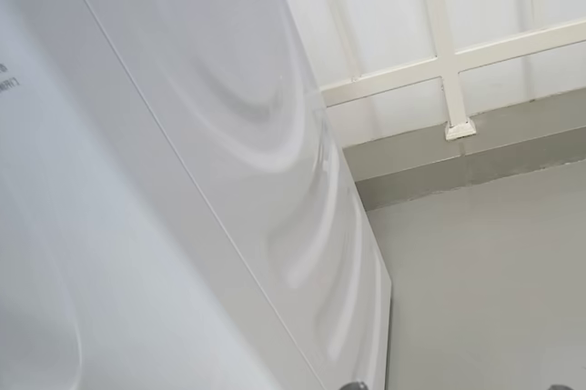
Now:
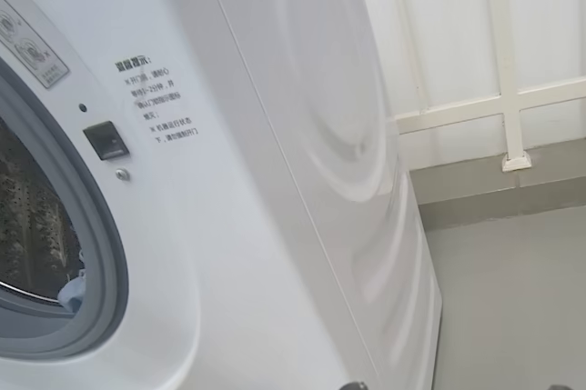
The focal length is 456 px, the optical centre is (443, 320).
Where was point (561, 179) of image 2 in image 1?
[508, 144]
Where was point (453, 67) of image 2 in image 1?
[384, 30]
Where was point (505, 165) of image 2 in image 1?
[448, 133]
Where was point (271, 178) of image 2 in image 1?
[135, 140]
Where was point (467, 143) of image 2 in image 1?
[407, 112]
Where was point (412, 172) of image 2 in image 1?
[347, 147]
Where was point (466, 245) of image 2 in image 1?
[414, 220]
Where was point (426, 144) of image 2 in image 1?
[363, 116]
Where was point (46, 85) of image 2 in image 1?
out of view
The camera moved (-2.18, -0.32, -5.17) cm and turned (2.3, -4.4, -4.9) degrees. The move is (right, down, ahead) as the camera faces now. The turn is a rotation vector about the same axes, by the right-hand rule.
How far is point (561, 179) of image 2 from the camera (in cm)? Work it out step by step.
Same point in image 1: (508, 144)
Lens distortion: small
Without the rotation = (508, 144) rotated by (-2.3, 4.4, 4.9) degrees = (557, 170)
Disparity in y = 170 − 179 = -9 px, too small to triangulate
Depth by eye ≈ 102.3 cm
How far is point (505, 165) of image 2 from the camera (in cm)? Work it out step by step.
Same point in image 1: (448, 133)
Lens distortion: small
Without the rotation = (448, 133) rotated by (-2.3, 4.4, 4.9) degrees = (498, 156)
Disparity in y = 156 − 165 = -9 px, too small to triangulate
Depth by eye ≈ 109.9 cm
